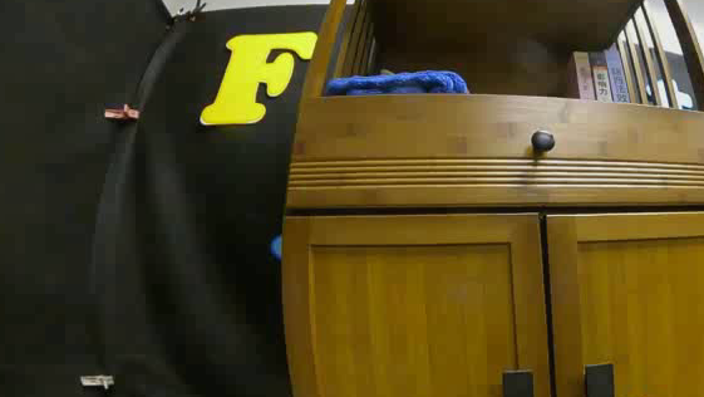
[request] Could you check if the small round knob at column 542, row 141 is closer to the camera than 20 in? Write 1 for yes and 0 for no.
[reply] 1
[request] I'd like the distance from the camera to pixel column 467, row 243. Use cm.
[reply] about 38.8 cm
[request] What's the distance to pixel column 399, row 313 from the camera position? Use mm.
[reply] about 391 mm
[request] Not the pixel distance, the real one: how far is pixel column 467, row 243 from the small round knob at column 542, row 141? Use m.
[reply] about 0.147 m
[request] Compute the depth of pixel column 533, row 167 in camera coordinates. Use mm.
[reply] about 394 mm
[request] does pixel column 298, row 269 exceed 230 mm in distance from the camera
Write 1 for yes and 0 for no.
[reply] 1
